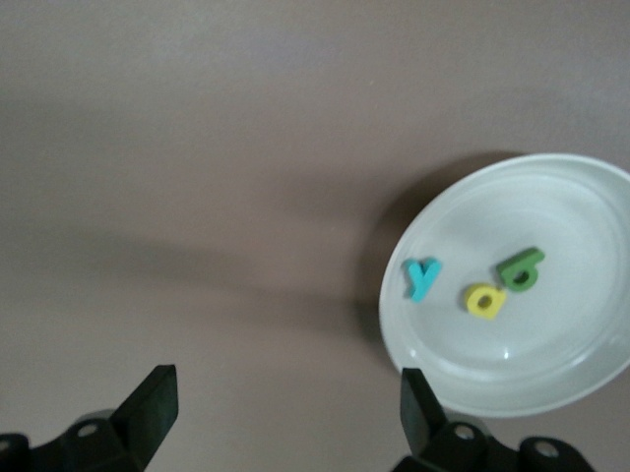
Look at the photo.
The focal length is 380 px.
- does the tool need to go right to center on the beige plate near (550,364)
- yes
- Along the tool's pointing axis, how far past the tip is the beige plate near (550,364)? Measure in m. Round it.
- Around 0.12 m forward.
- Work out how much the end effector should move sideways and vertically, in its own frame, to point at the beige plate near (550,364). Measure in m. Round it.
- It's 0.19 m right and 0.05 m down.
